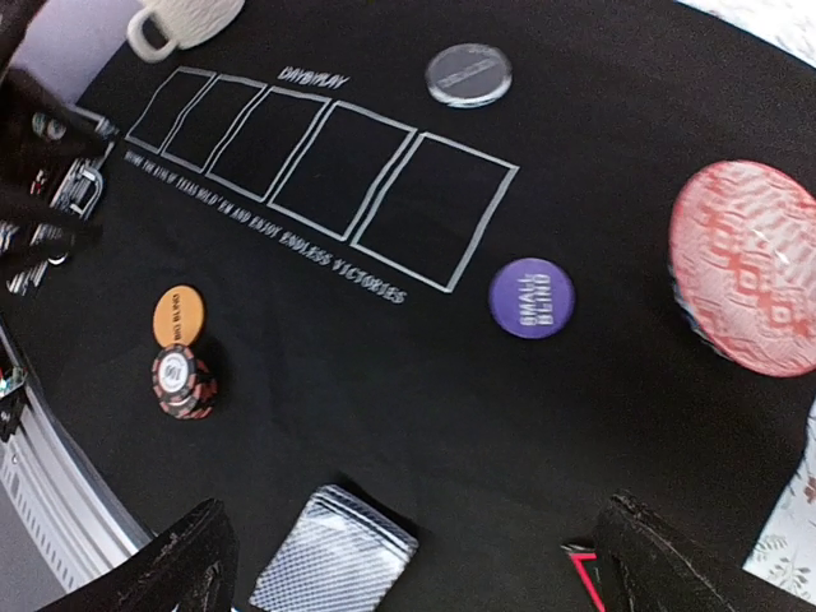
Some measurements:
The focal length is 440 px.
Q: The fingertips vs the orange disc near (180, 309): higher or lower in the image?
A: lower
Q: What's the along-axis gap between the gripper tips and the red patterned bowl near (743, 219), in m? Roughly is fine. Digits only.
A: 0.15
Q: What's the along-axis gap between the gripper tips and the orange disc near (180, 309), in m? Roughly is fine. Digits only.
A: 0.20
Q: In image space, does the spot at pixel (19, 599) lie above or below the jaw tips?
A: below
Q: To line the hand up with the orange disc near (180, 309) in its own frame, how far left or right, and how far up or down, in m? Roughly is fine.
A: 0.17 to the left, 0.04 down
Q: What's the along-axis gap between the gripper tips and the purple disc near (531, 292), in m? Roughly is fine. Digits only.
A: 0.16
